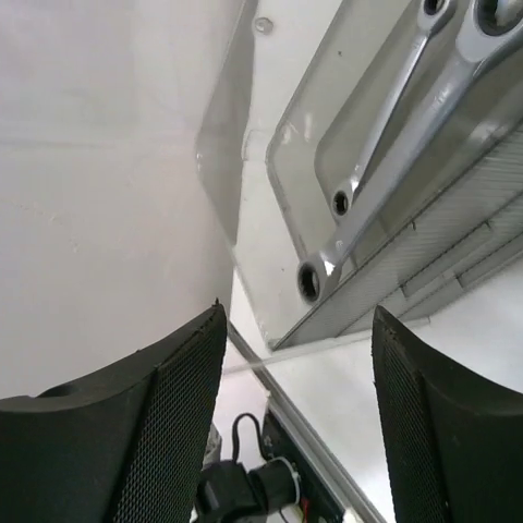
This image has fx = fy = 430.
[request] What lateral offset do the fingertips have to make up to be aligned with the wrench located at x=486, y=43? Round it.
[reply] 0.06 m to the right.
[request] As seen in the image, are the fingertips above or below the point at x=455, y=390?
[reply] Above.
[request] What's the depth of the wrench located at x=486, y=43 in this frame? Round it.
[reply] 0.14 m.
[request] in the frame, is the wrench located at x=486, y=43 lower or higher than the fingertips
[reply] Higher.
